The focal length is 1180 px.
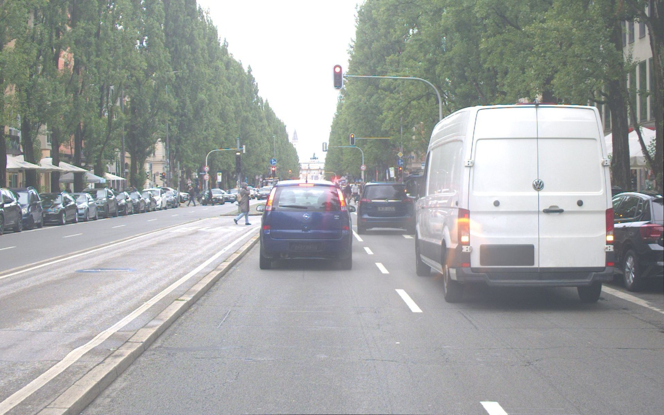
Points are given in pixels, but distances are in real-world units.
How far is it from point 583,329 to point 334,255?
9048 millimetres

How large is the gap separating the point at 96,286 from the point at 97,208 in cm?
4154

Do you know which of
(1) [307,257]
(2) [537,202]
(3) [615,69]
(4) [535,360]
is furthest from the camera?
(3) [615,69]

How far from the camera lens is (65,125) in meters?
76.5

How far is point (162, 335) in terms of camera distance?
11.3 meters

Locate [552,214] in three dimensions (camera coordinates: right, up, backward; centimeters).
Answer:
(268, -14, -1425)

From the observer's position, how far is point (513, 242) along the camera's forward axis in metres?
14.2

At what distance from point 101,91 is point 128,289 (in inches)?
2513

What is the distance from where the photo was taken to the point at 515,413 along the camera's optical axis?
8.02 m

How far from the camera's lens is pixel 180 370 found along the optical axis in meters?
9.82

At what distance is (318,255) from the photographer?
21.2 metres

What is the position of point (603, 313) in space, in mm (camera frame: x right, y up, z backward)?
(3335, -1329, -14446)

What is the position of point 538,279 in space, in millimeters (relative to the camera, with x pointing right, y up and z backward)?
(2513, -915, -14224)

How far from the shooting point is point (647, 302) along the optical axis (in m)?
15.5

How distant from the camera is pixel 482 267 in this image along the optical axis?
554 inches

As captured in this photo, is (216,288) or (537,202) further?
(216,288)

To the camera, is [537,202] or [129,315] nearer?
[129,315]

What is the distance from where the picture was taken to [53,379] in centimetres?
866

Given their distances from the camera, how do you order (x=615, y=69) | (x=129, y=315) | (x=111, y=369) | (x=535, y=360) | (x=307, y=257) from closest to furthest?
(x=111, y=369)
(x=535, y=360)
(x=129, y=315)
(x=307, y=257)
(x=615, y=69)

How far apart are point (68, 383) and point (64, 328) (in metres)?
3.35

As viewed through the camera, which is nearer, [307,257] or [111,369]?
[111,369]

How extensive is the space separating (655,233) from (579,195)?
9.15ft

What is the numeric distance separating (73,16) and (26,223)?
117 feet
